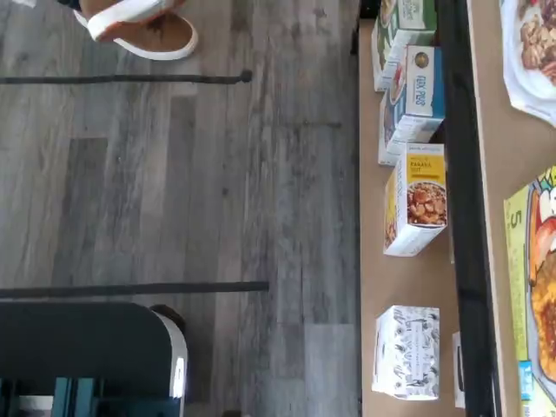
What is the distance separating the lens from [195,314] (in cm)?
99.7

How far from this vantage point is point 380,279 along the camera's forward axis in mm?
941

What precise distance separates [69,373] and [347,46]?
868mm

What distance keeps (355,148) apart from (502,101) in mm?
773

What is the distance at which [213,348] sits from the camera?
976 millimetres

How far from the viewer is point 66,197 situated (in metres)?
1.077

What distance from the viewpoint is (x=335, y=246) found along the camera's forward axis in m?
1.029

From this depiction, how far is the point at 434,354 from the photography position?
0.724 m

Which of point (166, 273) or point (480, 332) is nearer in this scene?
point (480, 332)

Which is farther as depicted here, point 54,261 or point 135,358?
point 54,261

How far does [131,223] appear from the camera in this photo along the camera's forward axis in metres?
1.055

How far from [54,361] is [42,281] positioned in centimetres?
41.1

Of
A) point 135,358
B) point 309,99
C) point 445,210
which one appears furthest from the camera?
point 309,99

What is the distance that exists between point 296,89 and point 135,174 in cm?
38.7

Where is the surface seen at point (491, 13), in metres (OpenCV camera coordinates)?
(0.133, -0.132, 0.340)

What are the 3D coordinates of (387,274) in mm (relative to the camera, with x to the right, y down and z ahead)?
(184, 102, 943)

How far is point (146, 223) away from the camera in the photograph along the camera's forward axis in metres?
1.054

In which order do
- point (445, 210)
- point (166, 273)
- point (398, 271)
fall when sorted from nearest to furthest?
point (445, 210)
point (398, 271)
point (166, 273)

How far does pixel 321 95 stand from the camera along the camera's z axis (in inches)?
44.50

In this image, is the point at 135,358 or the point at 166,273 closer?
the point at 135,358

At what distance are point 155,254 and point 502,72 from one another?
0.824m

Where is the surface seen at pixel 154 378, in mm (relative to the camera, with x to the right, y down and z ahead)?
(-162, 197, 649)

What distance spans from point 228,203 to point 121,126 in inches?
11.57
